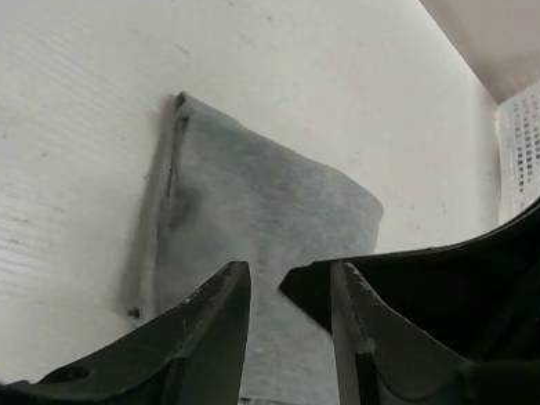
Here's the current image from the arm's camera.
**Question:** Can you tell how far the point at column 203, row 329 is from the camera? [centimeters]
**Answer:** 9.6 centimeters.

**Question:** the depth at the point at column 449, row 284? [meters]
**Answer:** 0.188 meters.

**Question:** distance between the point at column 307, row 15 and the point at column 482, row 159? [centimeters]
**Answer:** 38.2 centimeters.

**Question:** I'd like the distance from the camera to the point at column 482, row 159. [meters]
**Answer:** 0.708 meters.

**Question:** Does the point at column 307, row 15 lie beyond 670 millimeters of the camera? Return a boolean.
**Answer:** False

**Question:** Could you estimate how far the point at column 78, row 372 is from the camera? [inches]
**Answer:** 2.9 inches.

